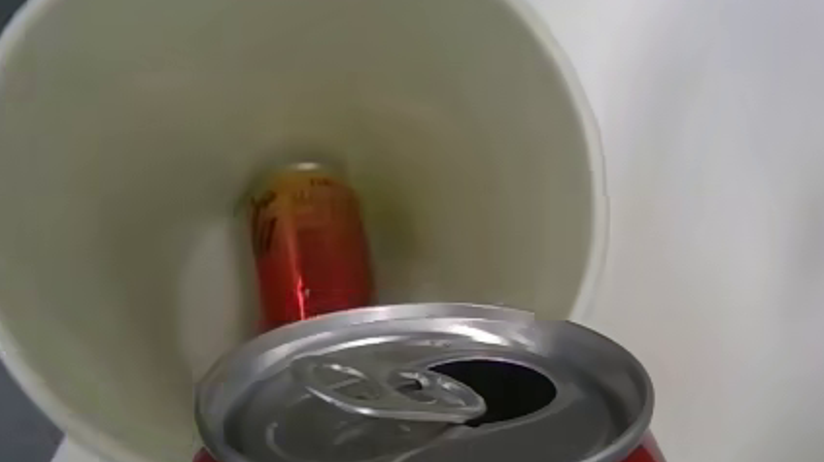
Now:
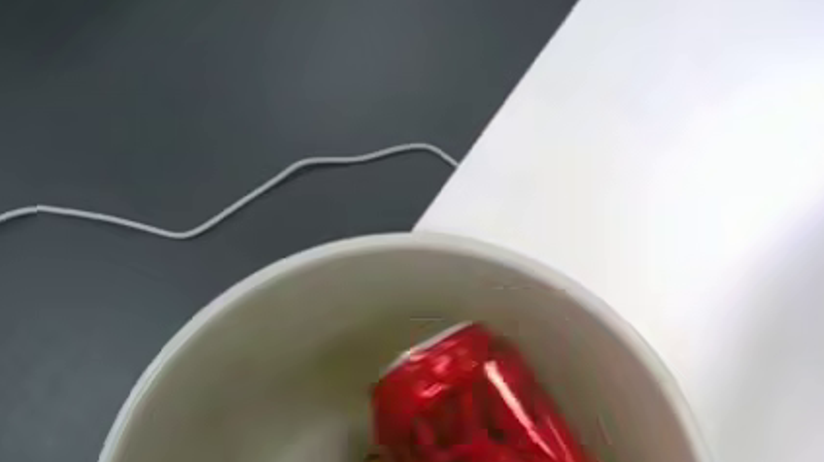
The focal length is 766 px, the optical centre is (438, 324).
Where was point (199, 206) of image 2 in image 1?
hidden
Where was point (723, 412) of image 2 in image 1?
[623, 157]
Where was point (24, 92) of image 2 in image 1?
out of view
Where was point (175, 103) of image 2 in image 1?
out of view
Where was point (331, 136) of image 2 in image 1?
hidden
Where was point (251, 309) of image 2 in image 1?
out of view
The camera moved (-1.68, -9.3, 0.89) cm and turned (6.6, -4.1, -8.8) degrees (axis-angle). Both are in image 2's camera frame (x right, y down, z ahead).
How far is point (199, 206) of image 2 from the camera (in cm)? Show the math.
Match in image 1: hidden, so can't triangulate
Depth: about 135.2 cm
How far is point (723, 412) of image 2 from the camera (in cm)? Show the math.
Match in image 1: (623, 157)
Lens distortion: small
Corrected for the turn = (623, 157) rotated by (-6.6, 4.1, 8.8) degrees = (695, 279)
Parallax in y = 279 - 412 = -133 px
Pixels from centre = 279 - 324 = -45 px
Depth = (focal length * move down - pixels from centre * move ahead) / parallax = (766 * (-9.3) - (-45) * 0.89) / (-133) = (-7123.8 - (-40.05)) / (-133) = -7083.75 / (-133) = 53.3 cm
